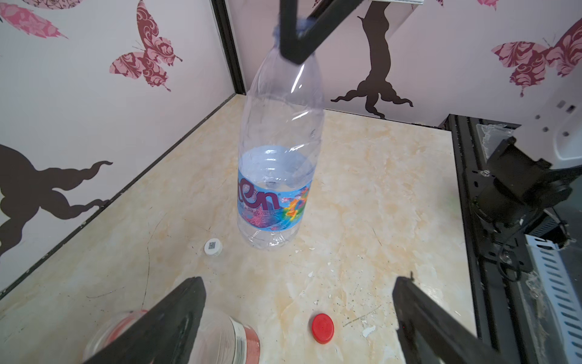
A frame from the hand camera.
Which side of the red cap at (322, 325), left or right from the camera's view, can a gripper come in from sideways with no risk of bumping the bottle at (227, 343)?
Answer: right
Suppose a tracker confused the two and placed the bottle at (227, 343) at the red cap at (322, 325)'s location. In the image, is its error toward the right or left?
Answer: right
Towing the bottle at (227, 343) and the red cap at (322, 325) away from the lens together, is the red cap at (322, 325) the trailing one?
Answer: no
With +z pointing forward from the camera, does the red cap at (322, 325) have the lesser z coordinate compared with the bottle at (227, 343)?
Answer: no
